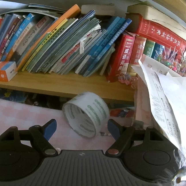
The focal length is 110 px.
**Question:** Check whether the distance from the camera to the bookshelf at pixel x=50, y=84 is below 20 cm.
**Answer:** no

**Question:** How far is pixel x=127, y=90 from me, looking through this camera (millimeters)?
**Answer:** The range from the camera to pixel x=127, y=90 is 293 mm.

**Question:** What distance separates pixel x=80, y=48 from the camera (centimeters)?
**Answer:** From where the picture was taken, pixel x=80, y=48 is about 24.7 cm away.

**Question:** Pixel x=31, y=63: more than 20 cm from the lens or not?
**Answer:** yes

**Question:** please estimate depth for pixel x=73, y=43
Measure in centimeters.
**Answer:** From the viewpoint of this photo, pixel x=73, y=43 is 23.6 cm away.

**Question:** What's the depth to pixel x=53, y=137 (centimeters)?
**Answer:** Relative to the camera, pixel x=53, y=137 sits at a depth of 19.1 cm.

